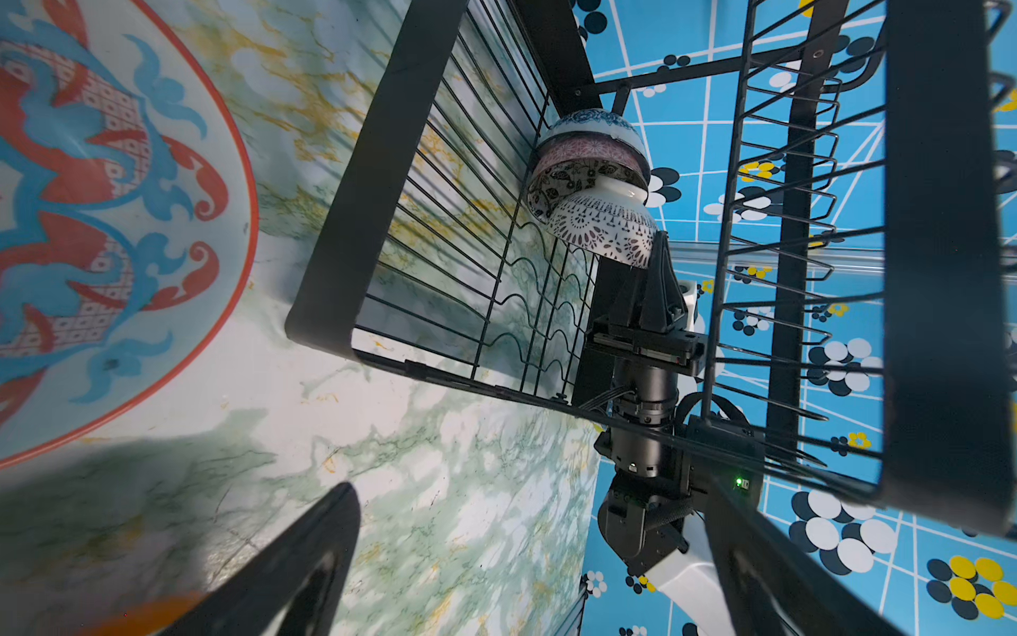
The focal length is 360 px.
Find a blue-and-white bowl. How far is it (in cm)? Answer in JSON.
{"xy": [594, 123], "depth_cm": 31.9}
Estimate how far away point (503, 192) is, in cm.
35.3
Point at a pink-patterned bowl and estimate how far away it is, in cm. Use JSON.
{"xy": [588, 153], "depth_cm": 30.9}
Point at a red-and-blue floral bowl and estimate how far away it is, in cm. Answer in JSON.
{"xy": [109, 192], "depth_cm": 12.2}
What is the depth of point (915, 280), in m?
0.076
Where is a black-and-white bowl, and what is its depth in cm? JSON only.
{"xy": [606, 230], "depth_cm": 30.4}
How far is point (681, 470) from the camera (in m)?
0.304
